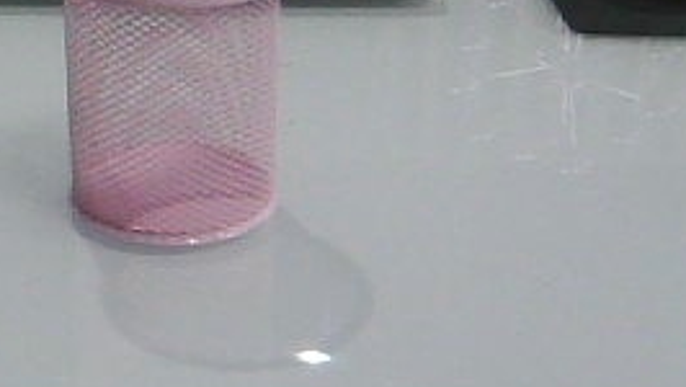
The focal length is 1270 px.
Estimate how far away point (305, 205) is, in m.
0.50
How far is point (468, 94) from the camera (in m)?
0.60
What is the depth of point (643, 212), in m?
0.49
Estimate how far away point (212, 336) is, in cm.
41.8
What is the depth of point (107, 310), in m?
0.43
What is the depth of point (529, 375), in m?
0.40
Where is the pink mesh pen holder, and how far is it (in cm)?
(176, 29), 42.9 cm
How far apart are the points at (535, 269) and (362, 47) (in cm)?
22.5
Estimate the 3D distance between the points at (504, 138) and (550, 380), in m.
0.17
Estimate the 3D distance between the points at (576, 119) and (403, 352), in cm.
20.7
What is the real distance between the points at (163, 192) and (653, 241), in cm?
18.4
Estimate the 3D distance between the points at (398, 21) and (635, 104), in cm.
14.8
